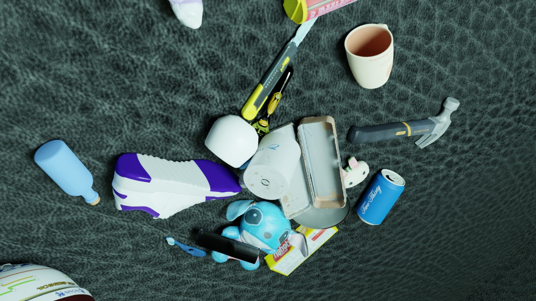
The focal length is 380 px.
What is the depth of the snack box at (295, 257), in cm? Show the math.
Endpoints: (281, 274), (334, 226)
Actual size ≈ 19.5 cm
Size in the image = sqrt((334 - 281)^2 + (274 - 226)^2) = 72 px
Depth = focal length * actual size / size in the image = 380 * 19.5 / 72 = 102.9 cm
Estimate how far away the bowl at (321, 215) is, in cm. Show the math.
Endpoints: (292, 219), (349, 205)
Actual size ≈ 14.1 cm
Size in the image = sqrt((349 - 292)^2 + (219 - 205)^2) = 59 px
Depth = focal length * actual size / size in the image = 380 * 14.1 / 59 = 90.8 cm
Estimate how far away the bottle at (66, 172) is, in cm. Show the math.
Endpoints: (42, 144), (99, 201)
Actual size ≈ 12.8 cm
Size in the image = sqrt((99 - 42)^2 + (201 - 144)^2) = 81 px
Depth = focal length * actual size / size in the image = 380 * 12.8 / 81 = 60.0 cm
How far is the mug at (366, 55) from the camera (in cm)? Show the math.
Endpoints: (369, 23), (369, 88)
Actual size ≈ 12.4 cm
Size in the image = 88 - 23 = 65 px
Depth = focal length * actual size / size in the image = 380 * 12.4 / 65 = 72.5 cm
